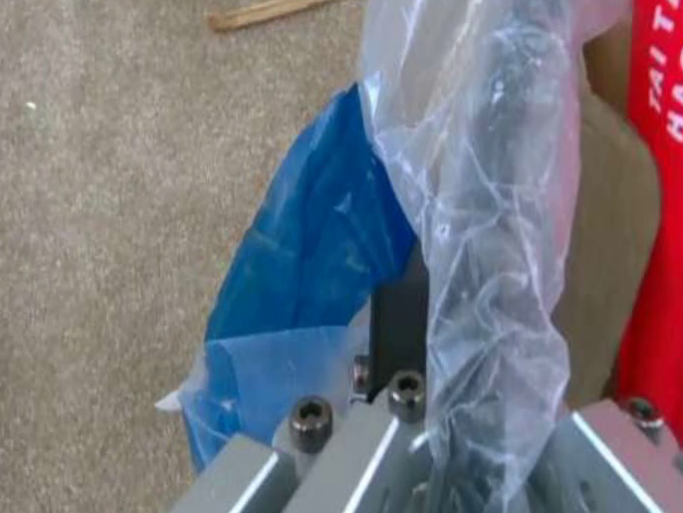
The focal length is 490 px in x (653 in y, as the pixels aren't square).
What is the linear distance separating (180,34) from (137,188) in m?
0.14

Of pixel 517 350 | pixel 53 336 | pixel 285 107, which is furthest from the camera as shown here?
pixel 285 107

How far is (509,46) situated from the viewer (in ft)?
0.33

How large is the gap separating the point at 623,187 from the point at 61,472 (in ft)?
1.30

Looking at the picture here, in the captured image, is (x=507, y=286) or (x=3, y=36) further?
(x=3, y=36)

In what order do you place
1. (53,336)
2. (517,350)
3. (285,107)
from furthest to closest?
(285,107) → (53,336) → (517,350)

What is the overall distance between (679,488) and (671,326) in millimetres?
51

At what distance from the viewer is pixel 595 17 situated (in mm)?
102

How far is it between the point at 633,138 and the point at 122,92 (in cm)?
47.2

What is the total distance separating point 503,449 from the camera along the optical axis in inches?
3.32

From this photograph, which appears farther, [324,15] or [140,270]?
[324,15]

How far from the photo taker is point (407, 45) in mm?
139

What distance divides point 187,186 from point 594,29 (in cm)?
40.0

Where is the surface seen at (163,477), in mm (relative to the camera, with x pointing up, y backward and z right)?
(-124, -374, -132)

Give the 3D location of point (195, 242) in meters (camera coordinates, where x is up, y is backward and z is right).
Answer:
(0.009, -0.436, -0.125)

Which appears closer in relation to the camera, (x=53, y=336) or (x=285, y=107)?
(x=53, y=336)

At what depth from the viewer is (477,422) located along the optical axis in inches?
3.41

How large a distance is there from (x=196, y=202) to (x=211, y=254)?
0.134 feet

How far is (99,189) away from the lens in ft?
1.45

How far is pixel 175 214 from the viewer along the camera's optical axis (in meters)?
0.44

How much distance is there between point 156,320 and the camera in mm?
410

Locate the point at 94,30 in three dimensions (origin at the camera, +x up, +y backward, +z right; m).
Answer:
(0.162, -0.494, -0.235)

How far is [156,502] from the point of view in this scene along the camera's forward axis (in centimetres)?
36.7
